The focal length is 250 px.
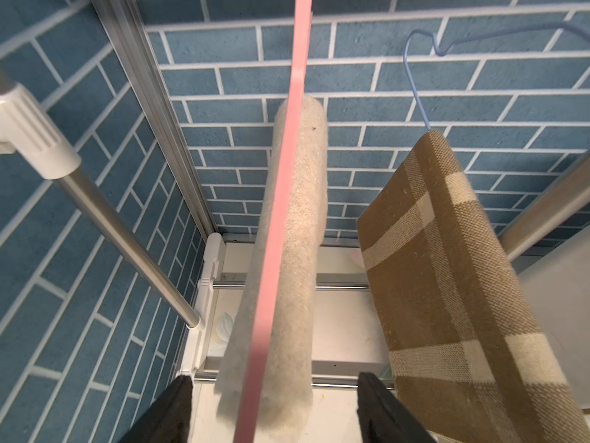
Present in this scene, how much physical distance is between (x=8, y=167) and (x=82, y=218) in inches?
3.03

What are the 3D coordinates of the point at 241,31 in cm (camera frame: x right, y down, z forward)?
(-6.9, -22.1, 31.9)

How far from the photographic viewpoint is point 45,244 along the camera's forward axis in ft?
0.692

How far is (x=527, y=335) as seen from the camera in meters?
0.184

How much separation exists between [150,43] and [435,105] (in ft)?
1.314

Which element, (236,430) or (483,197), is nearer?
(236,430)

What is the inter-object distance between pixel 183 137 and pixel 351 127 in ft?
0.934

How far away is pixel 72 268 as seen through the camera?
237mm

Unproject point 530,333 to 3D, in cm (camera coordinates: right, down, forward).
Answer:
(16.5, 7.4, 18.5)

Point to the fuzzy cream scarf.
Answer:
(304,230)

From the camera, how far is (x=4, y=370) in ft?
0.581

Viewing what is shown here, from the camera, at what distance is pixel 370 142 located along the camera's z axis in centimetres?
42.8

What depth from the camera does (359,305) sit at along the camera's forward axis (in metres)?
0.484

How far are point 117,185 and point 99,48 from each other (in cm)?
14.5

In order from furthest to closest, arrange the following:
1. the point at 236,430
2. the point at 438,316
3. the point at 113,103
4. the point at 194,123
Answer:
1. the point at 194,123
2. the point at 113,103
3. the point at 438,316
4. the point at 236,430

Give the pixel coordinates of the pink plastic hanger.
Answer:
(282,192)

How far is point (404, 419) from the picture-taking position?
6.8 cm

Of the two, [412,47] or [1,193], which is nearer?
[1,193]

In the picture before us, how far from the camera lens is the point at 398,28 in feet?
1.041
